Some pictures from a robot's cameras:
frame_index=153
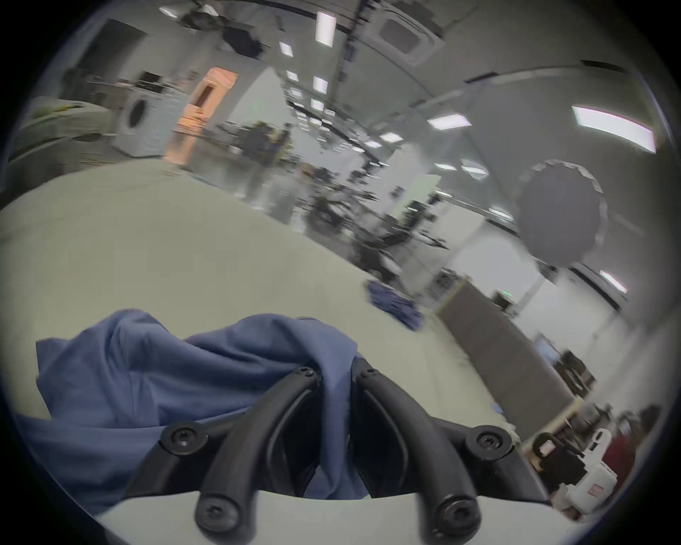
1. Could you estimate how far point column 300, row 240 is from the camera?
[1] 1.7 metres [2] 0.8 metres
2
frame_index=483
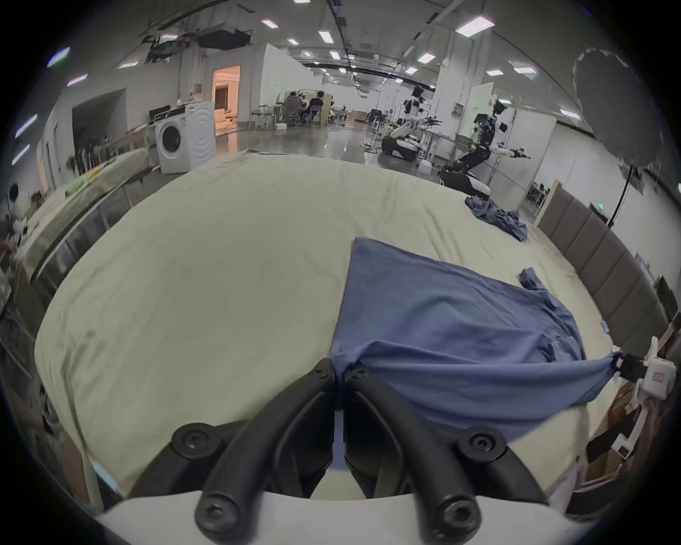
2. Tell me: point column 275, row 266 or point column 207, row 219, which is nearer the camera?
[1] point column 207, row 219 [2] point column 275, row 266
2
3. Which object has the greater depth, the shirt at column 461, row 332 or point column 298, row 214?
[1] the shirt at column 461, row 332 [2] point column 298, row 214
2
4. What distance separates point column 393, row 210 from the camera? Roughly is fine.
0.5 metres
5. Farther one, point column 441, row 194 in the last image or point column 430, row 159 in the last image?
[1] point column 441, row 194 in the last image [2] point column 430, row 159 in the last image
2
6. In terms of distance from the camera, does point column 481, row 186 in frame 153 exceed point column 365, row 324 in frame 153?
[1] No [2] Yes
2
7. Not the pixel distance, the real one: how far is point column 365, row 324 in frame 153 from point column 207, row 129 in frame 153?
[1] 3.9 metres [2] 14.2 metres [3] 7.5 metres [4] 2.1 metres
3
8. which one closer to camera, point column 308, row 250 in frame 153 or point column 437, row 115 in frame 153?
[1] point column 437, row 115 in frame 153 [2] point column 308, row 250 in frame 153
2
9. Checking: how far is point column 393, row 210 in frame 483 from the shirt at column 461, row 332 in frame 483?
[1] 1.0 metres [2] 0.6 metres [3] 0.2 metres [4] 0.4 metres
4
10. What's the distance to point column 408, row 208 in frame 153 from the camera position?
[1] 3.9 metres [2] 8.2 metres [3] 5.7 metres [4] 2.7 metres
4
